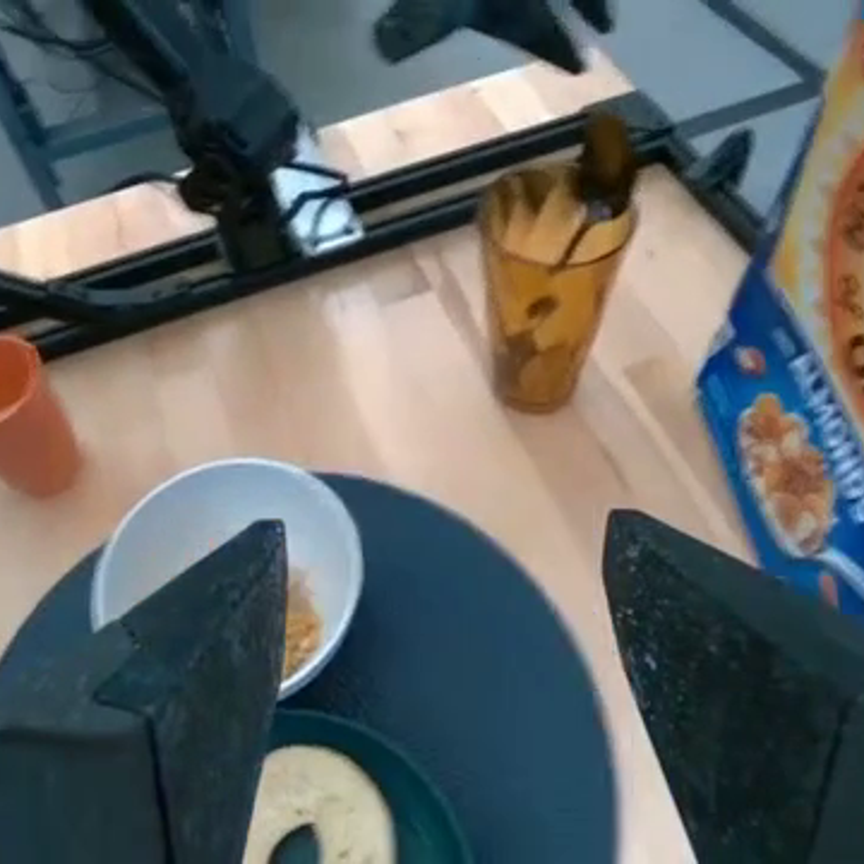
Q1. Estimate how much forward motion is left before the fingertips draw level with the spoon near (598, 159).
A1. 14.2 in

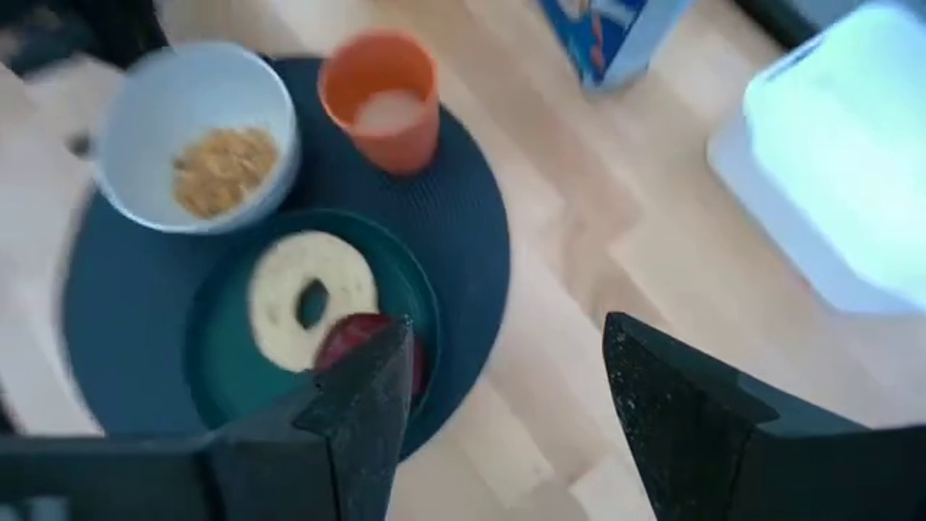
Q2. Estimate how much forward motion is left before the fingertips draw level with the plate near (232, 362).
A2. 8.9 in

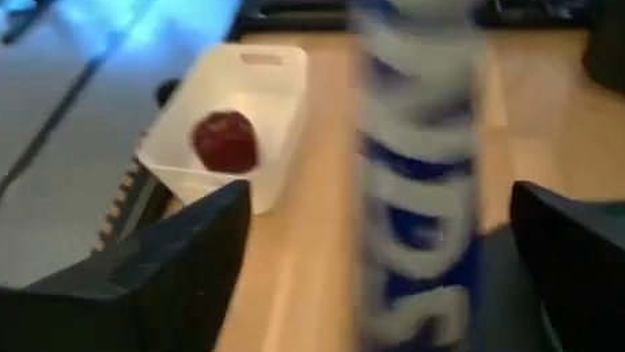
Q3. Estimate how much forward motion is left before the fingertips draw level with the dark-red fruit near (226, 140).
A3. 12.6 in

